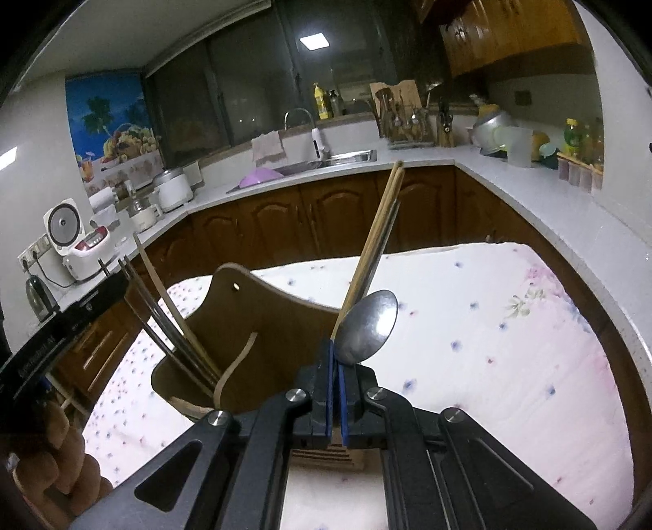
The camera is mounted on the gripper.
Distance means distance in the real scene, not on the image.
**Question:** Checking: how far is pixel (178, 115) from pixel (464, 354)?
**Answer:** 2440 millimeters

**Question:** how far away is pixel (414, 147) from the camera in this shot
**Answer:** 1226 millimeters

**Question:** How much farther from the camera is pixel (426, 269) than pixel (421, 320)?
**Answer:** 73 millimeters

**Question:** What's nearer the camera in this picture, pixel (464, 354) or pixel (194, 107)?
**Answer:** pixel (464, 354)

